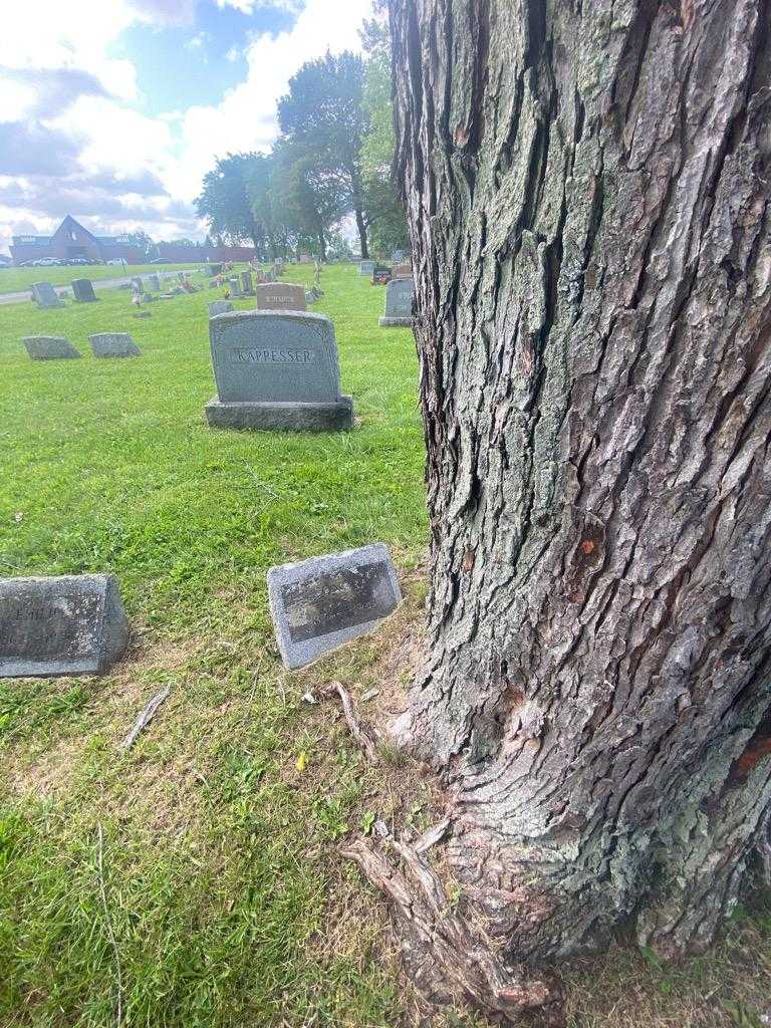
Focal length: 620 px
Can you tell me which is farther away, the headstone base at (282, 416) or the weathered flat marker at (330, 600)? headstone base
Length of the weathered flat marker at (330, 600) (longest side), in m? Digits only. 0.53
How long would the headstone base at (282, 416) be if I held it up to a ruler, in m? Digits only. 1.10
